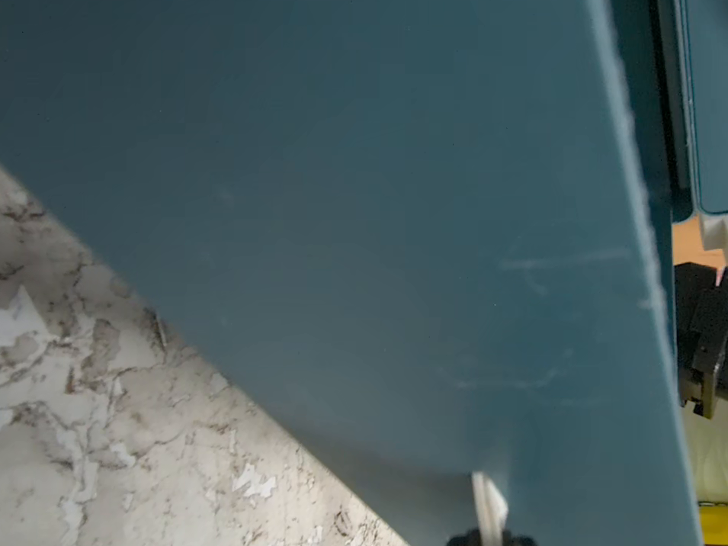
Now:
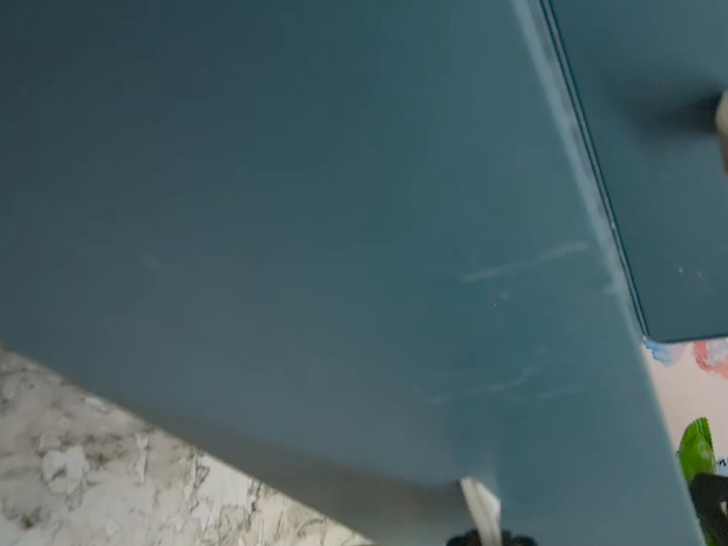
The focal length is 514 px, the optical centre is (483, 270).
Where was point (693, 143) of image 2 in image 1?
out of view
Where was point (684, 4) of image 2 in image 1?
out of view
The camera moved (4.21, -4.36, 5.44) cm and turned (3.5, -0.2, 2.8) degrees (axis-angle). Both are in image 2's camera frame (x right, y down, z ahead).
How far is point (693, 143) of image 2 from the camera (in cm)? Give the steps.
Same point in image 1: out of view, so can't triangulate
Estimated depth ≈ 13.4 cm
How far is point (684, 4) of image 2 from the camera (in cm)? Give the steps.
Same point in image 1: out of view, so can't triangulate
Estimated depth ≈ 10.8 cm
